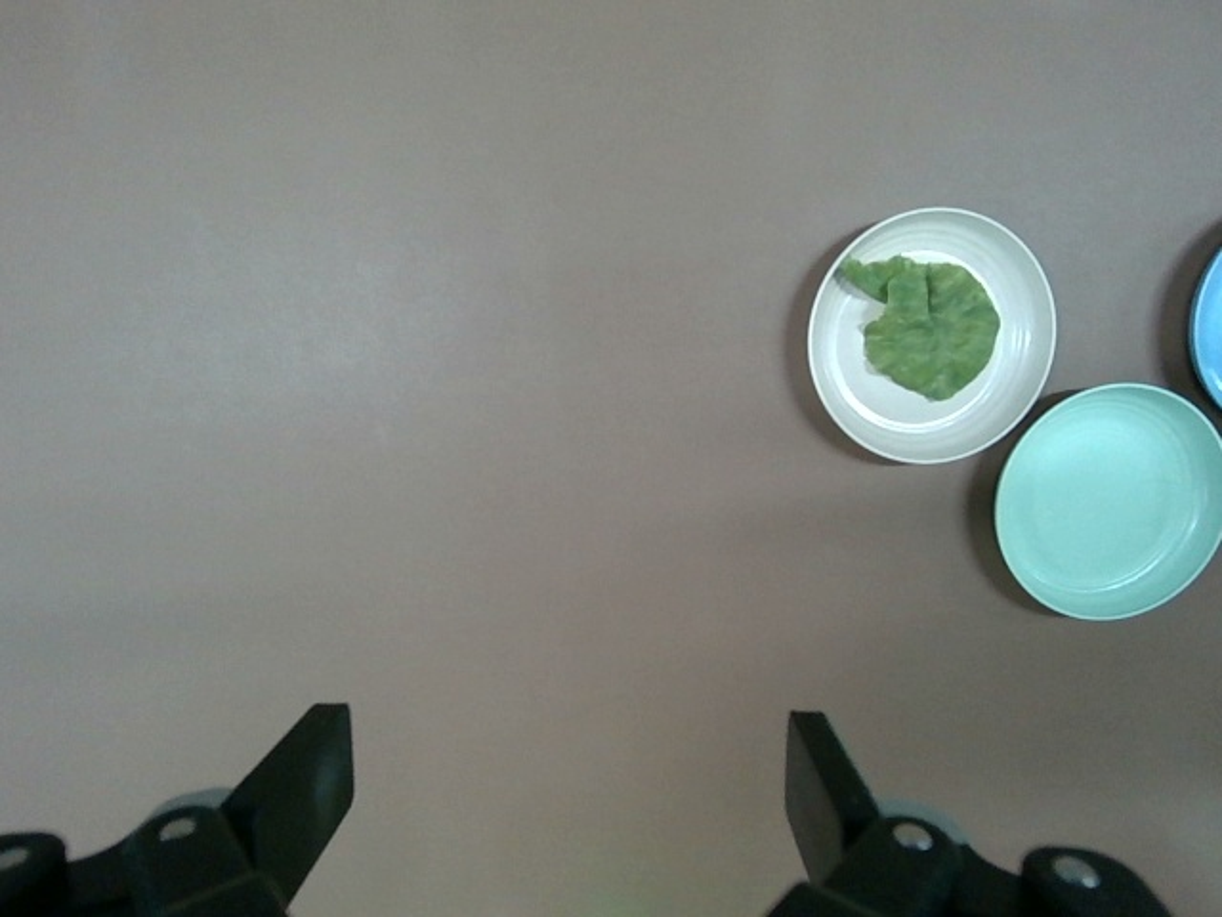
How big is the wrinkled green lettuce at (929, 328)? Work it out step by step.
Real span ≈ 11.4 cm
Edges: (909, 260), (949, 395)
Span in pixels = √((949 − 909)² + (395 − 260)²) = 141 px
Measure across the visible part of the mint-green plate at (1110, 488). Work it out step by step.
Real span ≈ 19.9 cm
Edges: (1108, 386), (1108, 619)
Span in pixels = 619 − 386 = 233 px
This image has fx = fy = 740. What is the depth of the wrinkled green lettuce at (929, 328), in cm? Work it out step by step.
Depth = focal length × real span / span in pixels = 740 × 11.4 / 141 = 59.8 cm
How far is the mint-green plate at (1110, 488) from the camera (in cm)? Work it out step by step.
Depth = focal length × real span / span in pixels = 740 × 19.9 / 233 = 63.2 cm
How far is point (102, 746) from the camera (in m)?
0.63
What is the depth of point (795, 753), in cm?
14.2
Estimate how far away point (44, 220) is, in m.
0.56
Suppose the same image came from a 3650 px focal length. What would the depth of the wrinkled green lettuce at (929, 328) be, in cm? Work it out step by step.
Depth = focal length × real span / span in pixels = 3650 × 11.4 / 141 = 295.1 cm
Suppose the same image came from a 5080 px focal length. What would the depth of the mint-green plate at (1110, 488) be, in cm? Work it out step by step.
Depth = focal length × real span / span in pixels = 5080 × 19.9 / 233 = 433.9 cm
